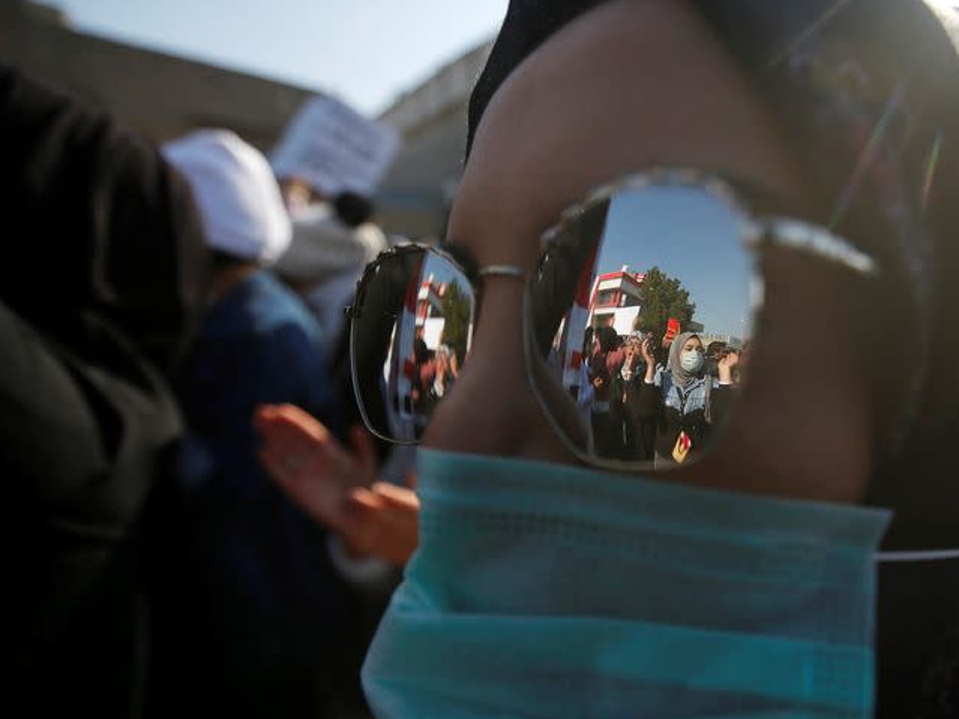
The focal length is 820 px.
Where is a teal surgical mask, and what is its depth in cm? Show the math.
Position in the image: (628, 634)
Opposite edges: (384, 625), (871, 647)
Size in pixels = sqrt((871 - 384)^2 + (647 - 625)^2) = 487 px
Actual size: about 12.5 cm
Depth = focal length * actual size / size in pixels = 820 * 12.5 / 487 = 21.0 cm
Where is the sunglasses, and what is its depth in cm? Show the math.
Position in the image: (593, 317)
Opposite edges: (354, 367), (868, 258)
Size in pixels = sqrt((868 - 354)^2 + (367 - 258)^2) = 525 px
Actual size: about 13.5 cm
Depth = focal length * actual size / size in pixels = 820 * 13.5 / 525 = 21.1 cm
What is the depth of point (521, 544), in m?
0.227
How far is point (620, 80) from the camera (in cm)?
21.1
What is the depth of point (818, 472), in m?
0.204
